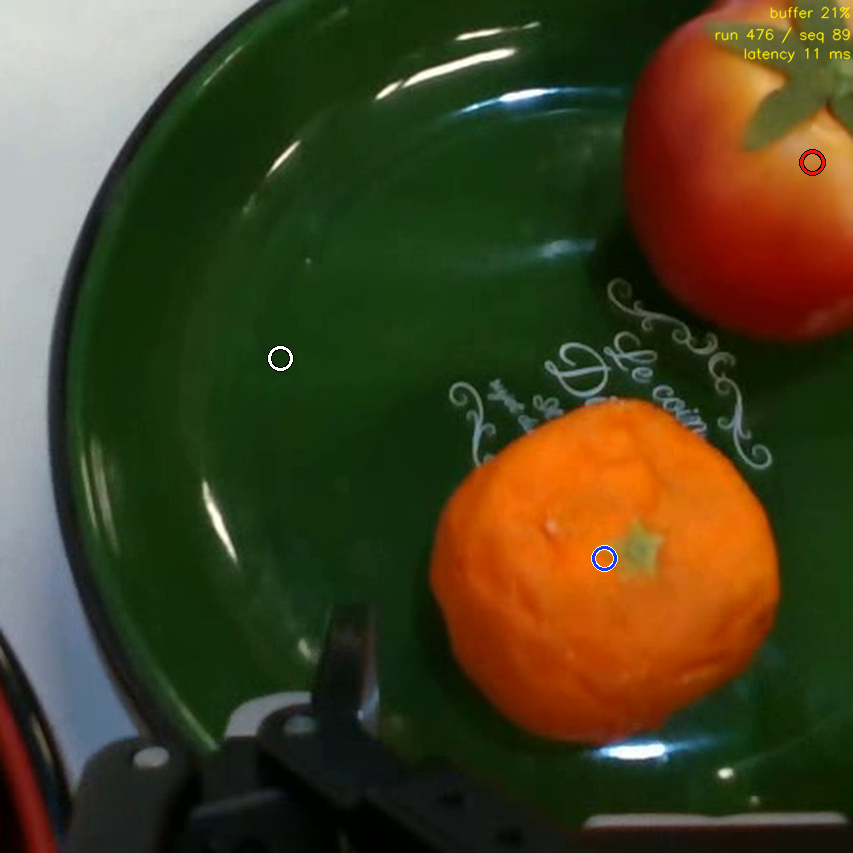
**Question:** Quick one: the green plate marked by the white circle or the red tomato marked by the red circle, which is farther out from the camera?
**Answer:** The green plate

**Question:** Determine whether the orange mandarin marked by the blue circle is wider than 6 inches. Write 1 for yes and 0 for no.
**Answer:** 0

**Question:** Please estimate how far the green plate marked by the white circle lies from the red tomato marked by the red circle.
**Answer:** 4.6 inches

